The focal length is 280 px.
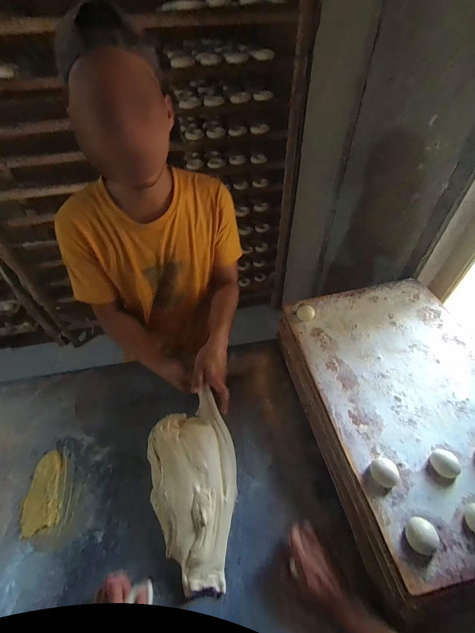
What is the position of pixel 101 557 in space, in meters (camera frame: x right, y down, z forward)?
(-0.260, 0.461, 0.535)

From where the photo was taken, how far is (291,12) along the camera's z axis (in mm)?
1030

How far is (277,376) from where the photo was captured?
2.561 ft

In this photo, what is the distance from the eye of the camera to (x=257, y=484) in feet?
1.983

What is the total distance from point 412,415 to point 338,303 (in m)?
0.326

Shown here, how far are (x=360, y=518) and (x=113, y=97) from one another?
2.708ft

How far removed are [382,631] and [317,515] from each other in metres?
0.191

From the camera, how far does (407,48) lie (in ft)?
2.457

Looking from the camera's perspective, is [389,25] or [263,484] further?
[389,25]

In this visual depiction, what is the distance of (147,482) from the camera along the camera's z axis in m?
0.608

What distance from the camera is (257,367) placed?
2.593 feet

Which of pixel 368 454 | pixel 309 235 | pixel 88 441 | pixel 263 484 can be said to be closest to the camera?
pixel 368 454

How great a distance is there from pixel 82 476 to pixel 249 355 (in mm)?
487

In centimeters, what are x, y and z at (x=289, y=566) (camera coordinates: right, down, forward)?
(9.4, 45.2, 50.7)

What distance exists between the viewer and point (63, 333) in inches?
72.59

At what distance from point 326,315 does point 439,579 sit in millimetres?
522

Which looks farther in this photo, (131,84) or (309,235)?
(309,235)

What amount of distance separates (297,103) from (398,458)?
1.385 metres

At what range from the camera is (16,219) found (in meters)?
1.611

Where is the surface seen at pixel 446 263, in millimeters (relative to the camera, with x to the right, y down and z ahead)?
(583, -148, 781)

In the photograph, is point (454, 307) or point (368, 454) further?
point (454, 307)

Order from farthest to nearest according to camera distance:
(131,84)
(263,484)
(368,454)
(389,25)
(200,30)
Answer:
1. (200,30)
2. (389,25)
3. (263,484)
4. (368,454)
5. (131,84)

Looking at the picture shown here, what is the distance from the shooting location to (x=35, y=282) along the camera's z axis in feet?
5.345
